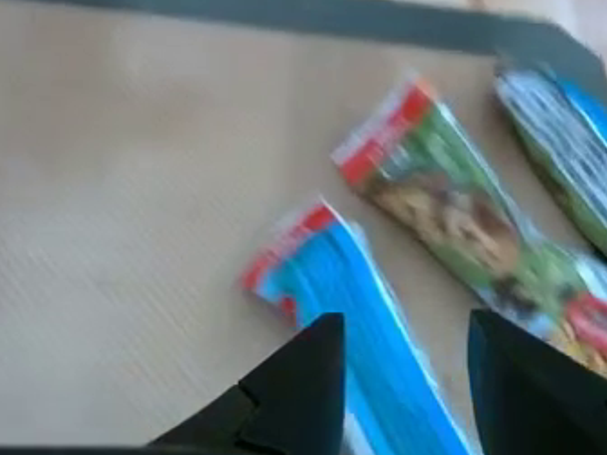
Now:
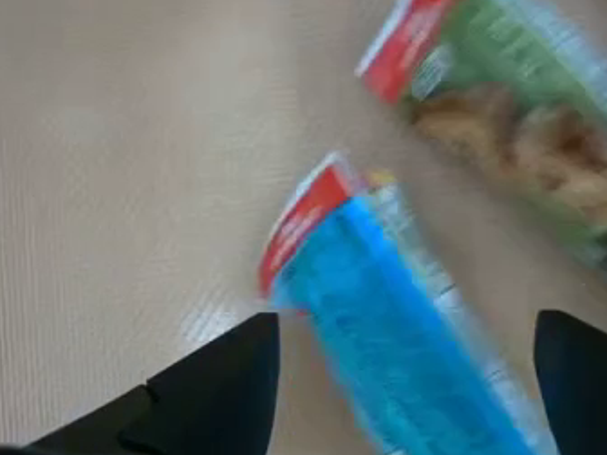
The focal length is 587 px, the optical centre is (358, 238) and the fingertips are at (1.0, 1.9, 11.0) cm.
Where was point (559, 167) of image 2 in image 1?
[475, 230]
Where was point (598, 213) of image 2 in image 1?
[497, 264]
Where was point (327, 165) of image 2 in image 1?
[319, 202]
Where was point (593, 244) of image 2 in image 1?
[490, 285]
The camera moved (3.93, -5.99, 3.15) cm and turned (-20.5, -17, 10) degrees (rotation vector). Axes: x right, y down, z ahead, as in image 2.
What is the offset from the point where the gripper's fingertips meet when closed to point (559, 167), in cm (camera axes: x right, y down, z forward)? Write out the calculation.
Match in image 1: (475, 230)
Lens distortion: small
Without the rotation = (475, 230) rotated by (20.5, 17, -10) degrees = (669, -49)
Disparity in y = -49 - 167 = -216 px
Pixels from centre = -49 - 238 = -287 px
Depth = (focal length * move down - pixels from centre * move ahead) / disparity = (587 * (-5.99) - (-287) * 3.15) / (-216) = (-3516.13 - (-904.05)) / (-216) = -2612.08 / (-216) = 12.1 cm
Right of the camera = (x - centre x) * depth / focal length = (559 - 358) * 12.1 / 587 = 4.1 cm
Down from the camera = (y - centre y) * depth / focal length = (167 - 238) * 12.1 / 587 = -1.5 cm
Offset = (right, down, depth) - fingertips = (4.1, -1.5, 12.1) - (1.0, 1.9, 11.0) = (3.1, -3.4, 1.1) cm
Between the fingers? no
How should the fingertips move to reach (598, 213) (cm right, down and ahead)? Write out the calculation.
Match in image 1: (497, 264)
Lens distortion: small
Without the rotation = (497, 264) rotated by (20.5, 17, -10) degrees = (701, -12)
Disparity in y = -12 - 213 = -225 px
Pixels from centre = -12 - 238 = -250 px
Depth = (focal length * move down - pixels from centre * move ahead) / disparity = (587 * (-5.99) - (-250) * 3.15) / (-225) = (-3516.13 - (-787.5)) / (-225) = -2728.63 / (-225) = 12.1 cm
Right of the camera = (x - centre x) * depth / focal length = (598 - 358) * 12.1 / 587 = 4.9 cm
Down from the camera = (y - centre y) * depth / focal length = (213 - 238) * 12.1 / 587 = -0.5 cm
Offset = (right, down, depth) - fingertips = (4.9, -0.5, 12.1) - (1.0, 1.9, 11.0) = (3.9, -2.4, 1.1) cm
Between the fingers? no
